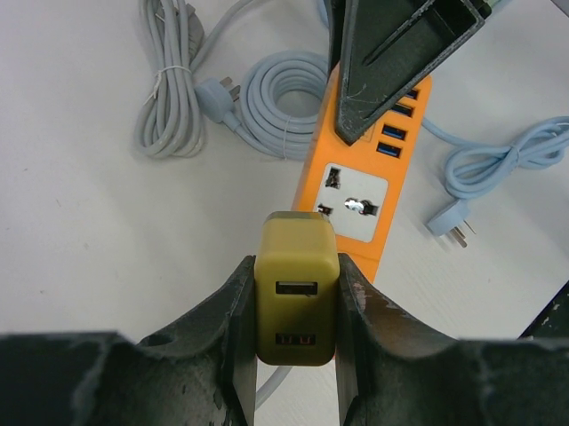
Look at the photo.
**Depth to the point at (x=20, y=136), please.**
32.6 cm

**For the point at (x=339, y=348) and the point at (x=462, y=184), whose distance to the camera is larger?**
the point at (x=462, y=184)

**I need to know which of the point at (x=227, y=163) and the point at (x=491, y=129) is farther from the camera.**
the point at (x=491, y=129)

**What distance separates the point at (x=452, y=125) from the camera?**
39.4 cm

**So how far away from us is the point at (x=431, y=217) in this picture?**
35.4 cm

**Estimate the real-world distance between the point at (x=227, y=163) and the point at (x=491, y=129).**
28.2 cm

